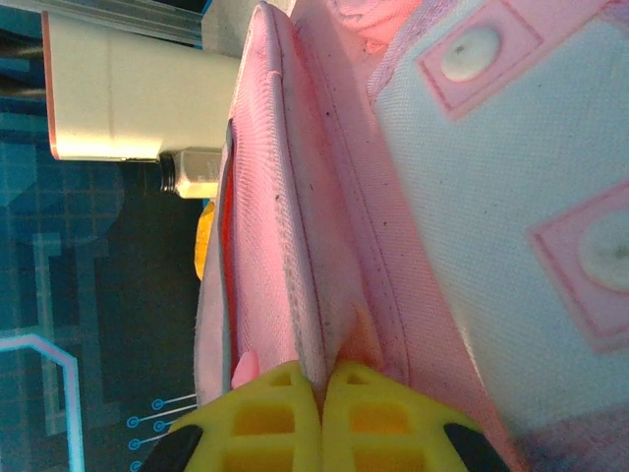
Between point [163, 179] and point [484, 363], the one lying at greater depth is point [163, 179].
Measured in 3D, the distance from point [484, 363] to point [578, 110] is 5.5 centimetres.
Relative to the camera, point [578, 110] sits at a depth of 7.3 centimetres.
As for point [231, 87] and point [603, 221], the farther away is point [231, 87].
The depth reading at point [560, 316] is 7.5 centimetres.
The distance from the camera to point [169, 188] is 41.2 centimetres.
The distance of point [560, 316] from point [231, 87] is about 43.8 centimetres.
